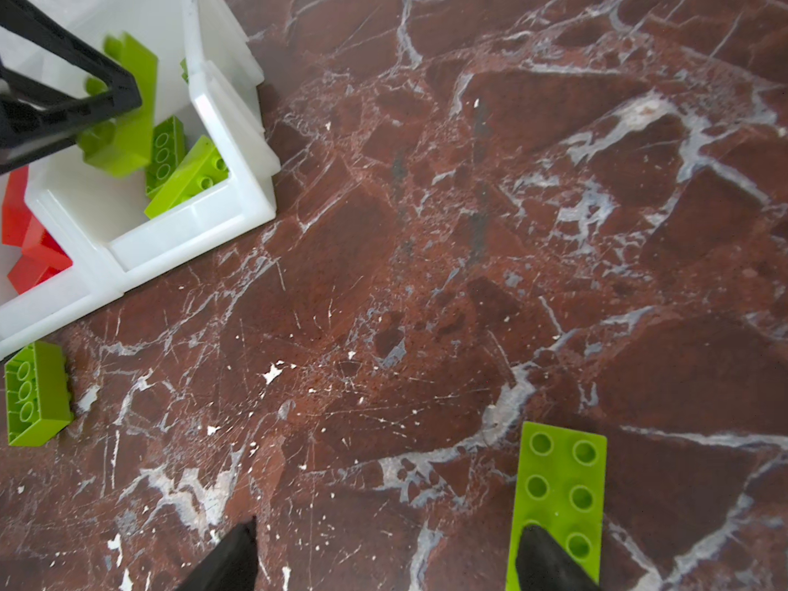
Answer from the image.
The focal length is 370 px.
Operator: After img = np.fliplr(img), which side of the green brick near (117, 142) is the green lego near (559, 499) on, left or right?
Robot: Left
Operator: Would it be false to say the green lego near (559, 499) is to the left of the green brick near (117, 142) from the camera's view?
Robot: Yes
